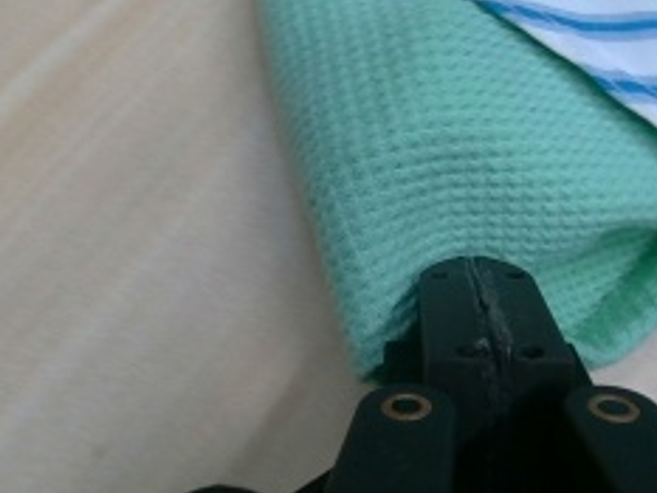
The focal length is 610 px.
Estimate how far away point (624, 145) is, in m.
0.099
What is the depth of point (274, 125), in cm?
12.4
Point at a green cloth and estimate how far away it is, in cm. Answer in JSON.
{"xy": [472, 153], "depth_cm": 9.2}
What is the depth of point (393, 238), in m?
0.092
